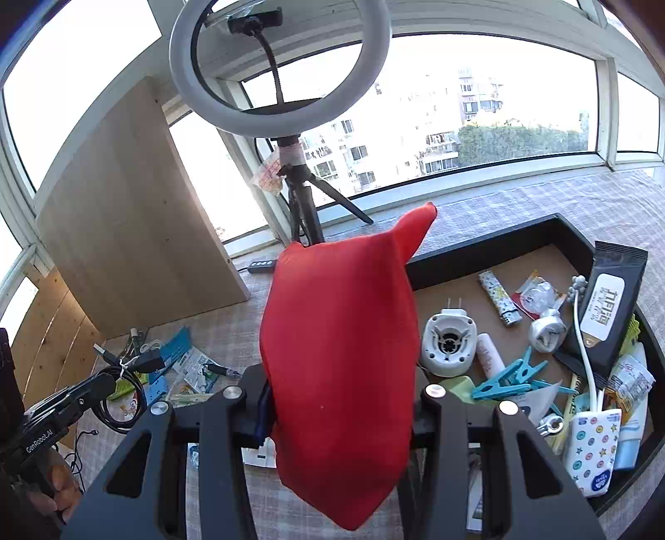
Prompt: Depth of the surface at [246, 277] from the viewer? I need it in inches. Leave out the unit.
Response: 18.4

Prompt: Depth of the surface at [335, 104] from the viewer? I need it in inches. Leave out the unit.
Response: 9.1

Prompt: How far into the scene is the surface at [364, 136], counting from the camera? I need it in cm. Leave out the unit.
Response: 42.9

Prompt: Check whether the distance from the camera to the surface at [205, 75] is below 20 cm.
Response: No.

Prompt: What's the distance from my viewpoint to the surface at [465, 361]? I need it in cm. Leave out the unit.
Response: 19.7

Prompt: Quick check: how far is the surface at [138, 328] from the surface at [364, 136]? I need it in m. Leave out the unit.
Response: 0.645

